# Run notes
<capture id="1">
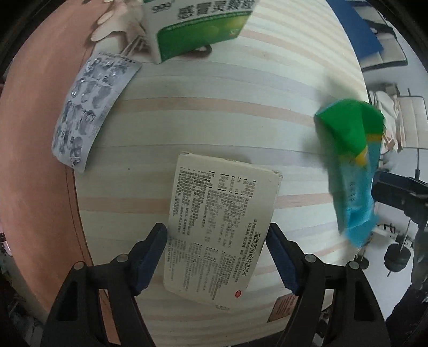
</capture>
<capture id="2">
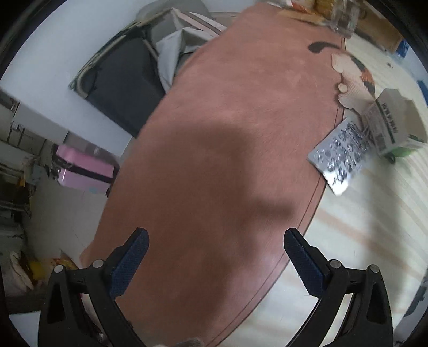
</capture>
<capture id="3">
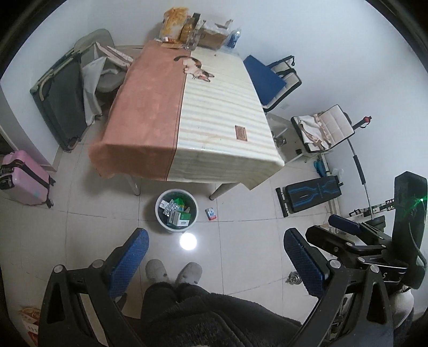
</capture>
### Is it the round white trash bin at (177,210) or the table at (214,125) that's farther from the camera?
The round white trash bin.

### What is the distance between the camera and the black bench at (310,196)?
~168.2 centimetres.

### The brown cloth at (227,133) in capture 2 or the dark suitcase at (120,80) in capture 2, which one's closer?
The brown cloth.

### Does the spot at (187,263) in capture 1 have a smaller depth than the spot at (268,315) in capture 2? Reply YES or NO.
YES.

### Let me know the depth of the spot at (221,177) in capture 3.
~78.0 centimetres.

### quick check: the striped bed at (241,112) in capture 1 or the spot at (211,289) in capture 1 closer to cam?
The spot at (211,289) in capture 1.

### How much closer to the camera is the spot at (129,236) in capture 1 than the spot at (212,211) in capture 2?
5.4 centimetres.

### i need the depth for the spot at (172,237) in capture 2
~21.7 centimetres.

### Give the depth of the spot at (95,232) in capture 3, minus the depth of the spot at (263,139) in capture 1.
69.8 centimetres.

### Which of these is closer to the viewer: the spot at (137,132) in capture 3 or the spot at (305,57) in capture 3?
The spot at (137,132) in capture 3.

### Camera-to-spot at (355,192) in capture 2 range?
~18.2 centimetres.

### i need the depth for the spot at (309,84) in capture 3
~149.1 centimetres.

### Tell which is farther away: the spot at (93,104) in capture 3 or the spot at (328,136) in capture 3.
The spot at (328,136) in capture 3.

